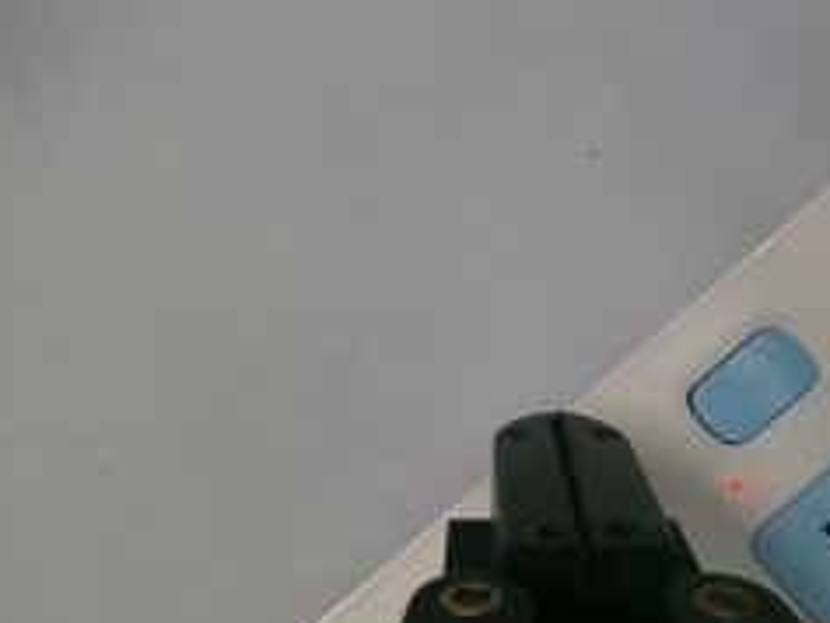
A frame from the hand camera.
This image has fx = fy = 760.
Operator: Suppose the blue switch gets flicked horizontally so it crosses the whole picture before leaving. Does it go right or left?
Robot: Left.
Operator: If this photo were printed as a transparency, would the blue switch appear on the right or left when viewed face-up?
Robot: Right.
